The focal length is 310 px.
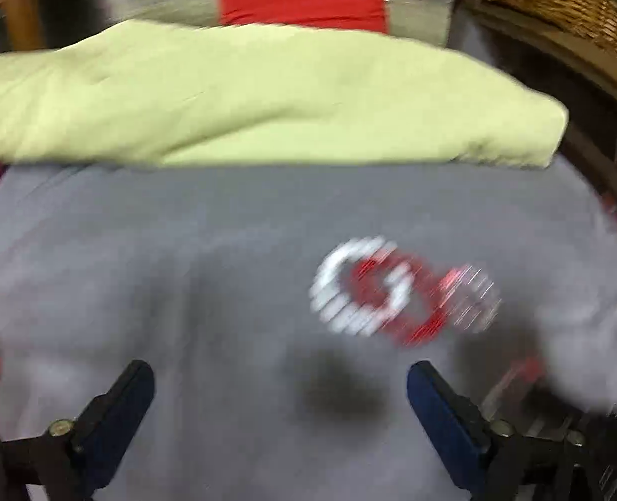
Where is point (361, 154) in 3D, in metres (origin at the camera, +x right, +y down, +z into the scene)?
(0.052, -0.092, 0.284)

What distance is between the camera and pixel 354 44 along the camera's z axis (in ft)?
0.980

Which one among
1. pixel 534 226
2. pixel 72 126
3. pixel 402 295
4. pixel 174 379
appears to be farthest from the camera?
pixel 534 226

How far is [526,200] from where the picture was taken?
28.1 centimetres

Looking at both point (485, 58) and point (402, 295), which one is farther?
point (485, 58)

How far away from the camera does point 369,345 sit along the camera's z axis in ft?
0.555

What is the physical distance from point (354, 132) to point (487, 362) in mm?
230

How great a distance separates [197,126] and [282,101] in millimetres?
81

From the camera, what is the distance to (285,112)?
10.47 inches

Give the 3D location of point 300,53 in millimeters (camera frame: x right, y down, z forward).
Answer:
(-3, -206, 272)

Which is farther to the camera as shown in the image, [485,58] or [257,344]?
[485,58]

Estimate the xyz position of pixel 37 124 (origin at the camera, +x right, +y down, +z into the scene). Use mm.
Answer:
(-269, -139, 201)

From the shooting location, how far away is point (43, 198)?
0.244 meters

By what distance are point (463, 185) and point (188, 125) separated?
27.0 cm

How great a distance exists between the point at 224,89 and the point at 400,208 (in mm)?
187

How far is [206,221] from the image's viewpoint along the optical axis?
0.752ft

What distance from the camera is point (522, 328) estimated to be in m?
0.179

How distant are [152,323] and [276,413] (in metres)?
0.096

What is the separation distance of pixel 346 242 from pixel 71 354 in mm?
209

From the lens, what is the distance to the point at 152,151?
0.842 feet

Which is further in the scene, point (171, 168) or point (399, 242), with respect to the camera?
point (171, 168)

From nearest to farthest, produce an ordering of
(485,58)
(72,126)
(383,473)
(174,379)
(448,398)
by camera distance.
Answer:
(448,398) < (383,473) < (174,379) < (72,126) < (485,58)

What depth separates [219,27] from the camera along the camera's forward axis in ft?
1.420
